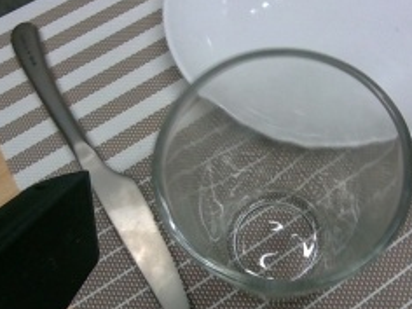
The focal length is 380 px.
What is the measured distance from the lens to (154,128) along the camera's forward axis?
8.97 inches

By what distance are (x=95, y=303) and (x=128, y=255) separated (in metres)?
0.03

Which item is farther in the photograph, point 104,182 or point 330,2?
point 330,2

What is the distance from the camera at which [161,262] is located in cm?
19.1

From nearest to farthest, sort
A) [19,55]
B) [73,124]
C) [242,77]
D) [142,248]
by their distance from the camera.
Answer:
[242,77], [142,248], [73,124], [19,55]

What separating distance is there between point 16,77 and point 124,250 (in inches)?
5.44

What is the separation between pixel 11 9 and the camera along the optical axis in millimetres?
1213

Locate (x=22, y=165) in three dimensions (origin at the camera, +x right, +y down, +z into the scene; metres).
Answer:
(-0.106, 0.006, 0.232)

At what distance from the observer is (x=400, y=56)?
215mm

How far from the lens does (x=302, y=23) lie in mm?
236

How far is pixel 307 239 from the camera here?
187mm

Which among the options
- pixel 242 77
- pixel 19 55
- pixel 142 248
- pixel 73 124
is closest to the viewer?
pixel 242 77

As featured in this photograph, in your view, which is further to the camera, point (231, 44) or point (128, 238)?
point (231, 44)

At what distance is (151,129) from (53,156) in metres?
0.06

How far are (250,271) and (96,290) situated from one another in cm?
7.9

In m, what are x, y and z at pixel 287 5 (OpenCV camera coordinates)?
(0.052, -0.095, 0.242)

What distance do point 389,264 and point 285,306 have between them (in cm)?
5.6

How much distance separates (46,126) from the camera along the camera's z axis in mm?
240

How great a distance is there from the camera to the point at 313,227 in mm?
189

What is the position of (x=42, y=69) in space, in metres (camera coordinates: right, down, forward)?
(-0.101, -0.053, 0.251)

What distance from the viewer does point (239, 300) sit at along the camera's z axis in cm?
18.1

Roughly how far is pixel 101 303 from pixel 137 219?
4.5 centimetres

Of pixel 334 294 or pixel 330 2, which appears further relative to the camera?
pixel 330 2
